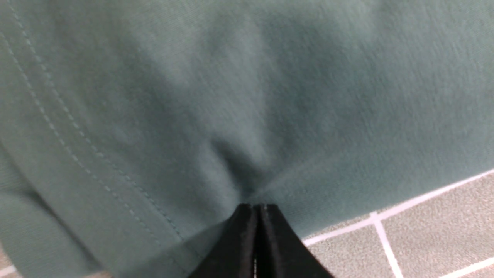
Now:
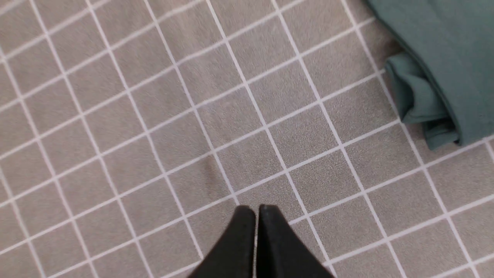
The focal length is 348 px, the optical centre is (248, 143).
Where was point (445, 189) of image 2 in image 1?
out of view
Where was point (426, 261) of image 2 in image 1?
out of view
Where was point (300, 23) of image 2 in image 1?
out of view
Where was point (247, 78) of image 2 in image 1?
out of view
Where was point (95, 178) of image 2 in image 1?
out of view
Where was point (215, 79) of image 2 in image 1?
out of view
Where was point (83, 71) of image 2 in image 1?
out of view
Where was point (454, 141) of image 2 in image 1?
out of view
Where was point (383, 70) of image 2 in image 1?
out of view
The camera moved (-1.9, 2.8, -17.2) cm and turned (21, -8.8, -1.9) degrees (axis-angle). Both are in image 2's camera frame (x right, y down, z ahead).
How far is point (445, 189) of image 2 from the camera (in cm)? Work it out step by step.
In image 1: out of view, so can't triangulate
Depth by eye ~ 26.2 cm
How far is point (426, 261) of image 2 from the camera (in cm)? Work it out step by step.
In image 1: out of view, so can't triangulate
Depth by eye ~ 26.4 cm
